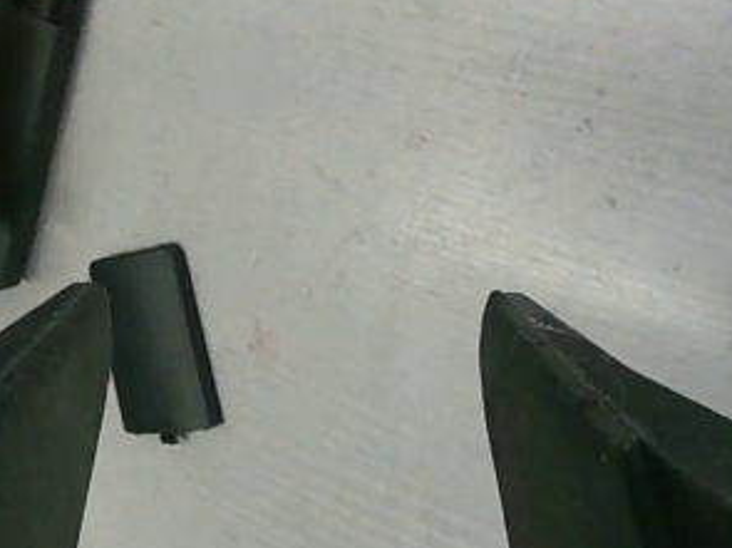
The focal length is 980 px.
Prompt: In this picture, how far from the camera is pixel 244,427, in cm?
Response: I'd say 29.0 cm.

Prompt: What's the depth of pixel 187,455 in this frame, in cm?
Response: Estimated at 30.4 cm.

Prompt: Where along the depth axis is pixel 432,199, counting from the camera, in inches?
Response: I'd estimate 9.5 in.

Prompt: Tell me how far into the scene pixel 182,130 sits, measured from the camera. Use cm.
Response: 28.0 cm or so.

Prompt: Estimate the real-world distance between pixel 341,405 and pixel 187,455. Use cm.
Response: Close to 6.2 cm.

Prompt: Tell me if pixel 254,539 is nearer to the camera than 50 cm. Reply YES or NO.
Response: YES

